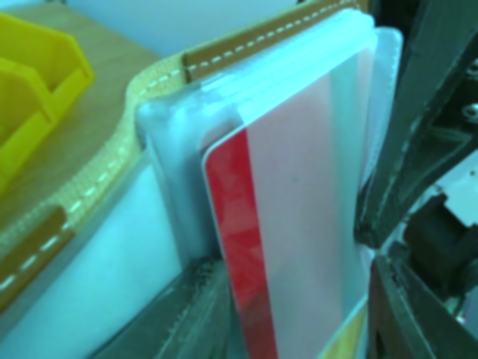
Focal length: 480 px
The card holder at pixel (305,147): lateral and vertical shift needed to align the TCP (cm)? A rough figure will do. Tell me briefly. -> Move the gripper 0 centimetres to the right and 2 centimetres up.
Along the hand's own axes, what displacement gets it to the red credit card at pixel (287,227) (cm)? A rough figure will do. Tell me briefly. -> 0 centimetres to the left, 1 centimetre up and 1 centimetre forward.
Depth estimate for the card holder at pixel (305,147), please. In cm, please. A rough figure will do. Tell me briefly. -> About 10 centimetres from the camera.
